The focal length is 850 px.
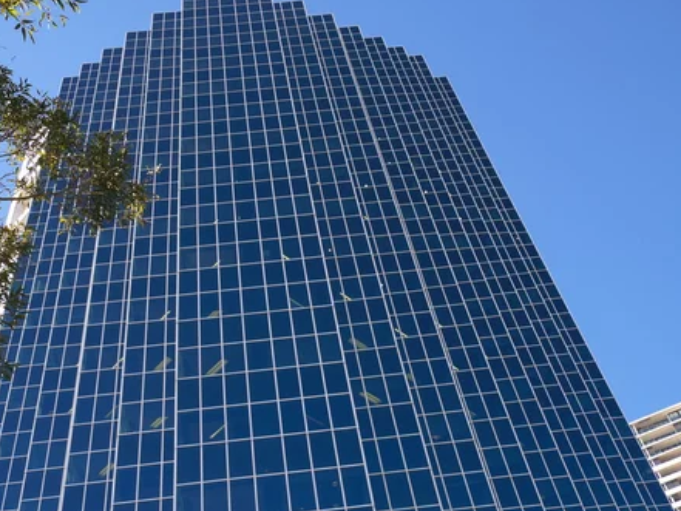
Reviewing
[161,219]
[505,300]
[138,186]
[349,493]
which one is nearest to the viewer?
[138,186]

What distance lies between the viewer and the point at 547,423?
2168 inches

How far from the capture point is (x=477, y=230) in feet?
238

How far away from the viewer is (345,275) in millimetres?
51003

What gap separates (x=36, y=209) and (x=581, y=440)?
147 feet

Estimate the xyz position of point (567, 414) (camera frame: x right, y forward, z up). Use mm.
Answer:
(15033, 56889, -10553)

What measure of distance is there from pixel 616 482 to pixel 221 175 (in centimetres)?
3216

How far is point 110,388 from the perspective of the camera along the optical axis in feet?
155

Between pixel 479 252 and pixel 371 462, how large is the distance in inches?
1270

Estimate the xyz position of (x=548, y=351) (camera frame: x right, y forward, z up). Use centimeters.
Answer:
(1520, 6265, -700)

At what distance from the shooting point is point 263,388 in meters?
42.1

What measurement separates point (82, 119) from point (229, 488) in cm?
4821

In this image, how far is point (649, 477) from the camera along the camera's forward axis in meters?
54.2

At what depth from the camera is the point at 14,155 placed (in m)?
19.9

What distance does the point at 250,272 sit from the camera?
162 ft

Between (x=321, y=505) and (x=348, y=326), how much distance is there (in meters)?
12.6

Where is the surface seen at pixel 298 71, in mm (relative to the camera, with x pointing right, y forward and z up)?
(-3566, 72413, 15665)

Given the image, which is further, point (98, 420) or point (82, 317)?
point (82, 317)

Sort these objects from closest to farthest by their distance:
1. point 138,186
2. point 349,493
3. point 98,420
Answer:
point 138,186 < point 349,493 < point 98,420

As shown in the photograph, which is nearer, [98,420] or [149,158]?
[98,420]

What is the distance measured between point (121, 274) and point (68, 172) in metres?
33.7

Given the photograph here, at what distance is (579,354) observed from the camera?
210 feet
